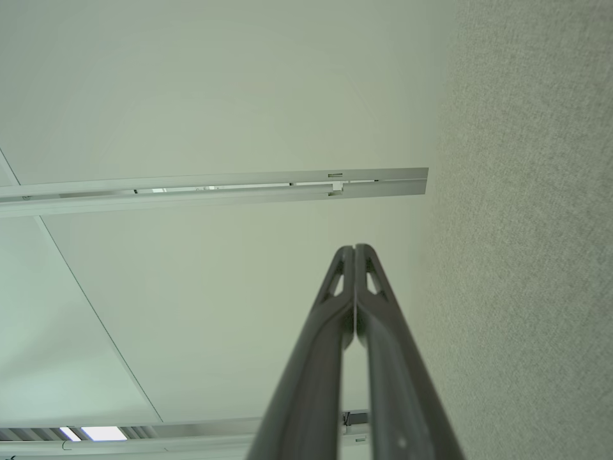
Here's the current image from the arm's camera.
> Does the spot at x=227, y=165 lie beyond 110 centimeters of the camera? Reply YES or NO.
NO
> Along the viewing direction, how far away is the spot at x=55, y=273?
Close to 92.1 centimeters.
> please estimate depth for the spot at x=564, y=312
Depth: 15.3 centimeters.
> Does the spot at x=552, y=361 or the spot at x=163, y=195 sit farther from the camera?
That would be the spot at x=163, y=195.
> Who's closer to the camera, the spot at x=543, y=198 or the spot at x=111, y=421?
It's the spot at x=543, y=198.
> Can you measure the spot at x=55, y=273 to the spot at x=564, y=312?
Close to 112.7 centimeters.
